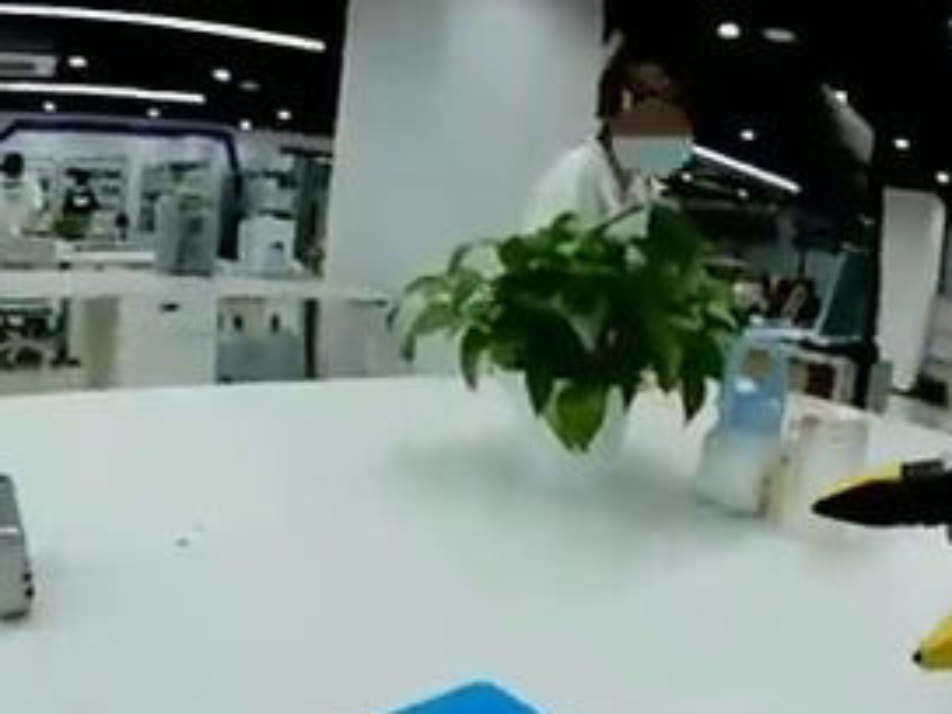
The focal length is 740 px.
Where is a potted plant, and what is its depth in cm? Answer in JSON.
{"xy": [614, 309], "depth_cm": 72.6}
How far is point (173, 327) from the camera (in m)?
2.645
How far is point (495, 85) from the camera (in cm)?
298.2
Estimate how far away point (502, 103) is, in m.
3.019
